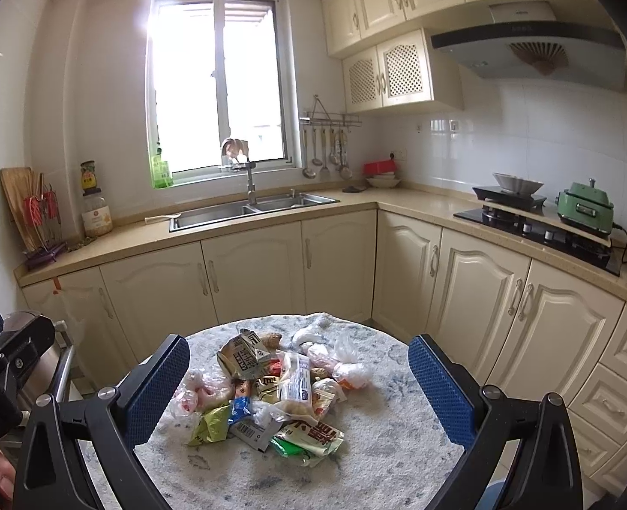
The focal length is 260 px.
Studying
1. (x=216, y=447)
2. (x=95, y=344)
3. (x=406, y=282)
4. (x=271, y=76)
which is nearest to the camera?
(x=216, y=447)

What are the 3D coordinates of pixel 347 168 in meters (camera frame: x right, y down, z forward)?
(0.244, -0.608, 1.797)

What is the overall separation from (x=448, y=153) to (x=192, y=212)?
154.2 centimetres

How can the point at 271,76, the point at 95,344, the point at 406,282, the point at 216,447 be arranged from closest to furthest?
the point at 216,447, the point at 95,344, the point at 406,282, the point at 271,76

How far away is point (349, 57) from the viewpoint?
57.87 inches

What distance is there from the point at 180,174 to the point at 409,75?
1.448 m

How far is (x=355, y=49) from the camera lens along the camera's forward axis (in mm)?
1335

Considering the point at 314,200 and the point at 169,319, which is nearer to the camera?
the point at 169,319

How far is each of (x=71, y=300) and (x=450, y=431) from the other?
3.926ft

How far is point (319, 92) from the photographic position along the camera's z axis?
1.548m

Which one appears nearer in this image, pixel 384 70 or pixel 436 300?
pixel 436 300

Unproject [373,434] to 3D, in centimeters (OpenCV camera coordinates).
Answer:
(8.2, 23.1, 27.9)

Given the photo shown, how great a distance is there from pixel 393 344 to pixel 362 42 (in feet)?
5.496

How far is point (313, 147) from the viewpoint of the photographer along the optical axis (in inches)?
64.99

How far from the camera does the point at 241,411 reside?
272mm

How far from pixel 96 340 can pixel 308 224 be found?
108.7cm

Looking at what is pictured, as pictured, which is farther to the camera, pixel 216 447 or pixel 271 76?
pixel 271 76

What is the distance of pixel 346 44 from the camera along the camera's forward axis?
1311 mm

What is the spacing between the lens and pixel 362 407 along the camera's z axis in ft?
1.067

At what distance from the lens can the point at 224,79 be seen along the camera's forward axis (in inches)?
51.90

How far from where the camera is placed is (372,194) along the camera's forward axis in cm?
150.6

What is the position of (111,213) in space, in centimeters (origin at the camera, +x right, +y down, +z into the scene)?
(-110.3, -23.4, 112.9)

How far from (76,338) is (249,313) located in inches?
30.56
